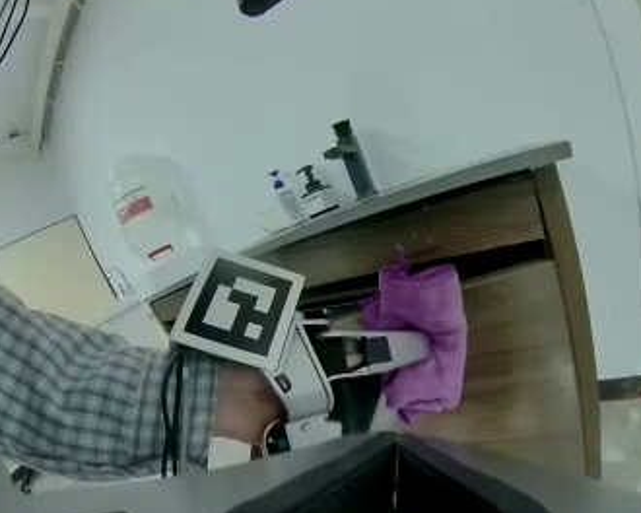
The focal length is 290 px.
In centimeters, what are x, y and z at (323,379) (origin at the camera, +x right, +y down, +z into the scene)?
(0.0, 7.5, 17.0)

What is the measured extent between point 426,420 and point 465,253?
214 mm

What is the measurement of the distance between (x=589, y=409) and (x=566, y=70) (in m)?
0.639

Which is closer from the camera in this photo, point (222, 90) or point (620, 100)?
point (620, 100)

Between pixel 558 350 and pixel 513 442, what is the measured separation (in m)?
0.145

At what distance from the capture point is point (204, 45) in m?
0.943

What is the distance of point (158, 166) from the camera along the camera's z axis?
4.282ft

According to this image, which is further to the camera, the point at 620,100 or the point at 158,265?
the point at 158,265

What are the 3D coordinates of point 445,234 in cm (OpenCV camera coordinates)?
(10.6, -2.1, 23.5)

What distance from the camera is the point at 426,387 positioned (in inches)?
8.38

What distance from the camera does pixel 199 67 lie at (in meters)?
0.993

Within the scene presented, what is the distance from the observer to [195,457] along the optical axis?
16.2 cm

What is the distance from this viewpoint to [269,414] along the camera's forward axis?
183 millimetres

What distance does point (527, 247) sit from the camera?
202 mm

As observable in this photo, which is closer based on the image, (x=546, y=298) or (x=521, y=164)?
(x=521, y=164)

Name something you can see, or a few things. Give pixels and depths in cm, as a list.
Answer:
- jug (150, 218): 125.7 cm

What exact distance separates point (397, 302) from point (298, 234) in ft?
0.450

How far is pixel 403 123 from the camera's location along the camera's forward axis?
2.204 feet
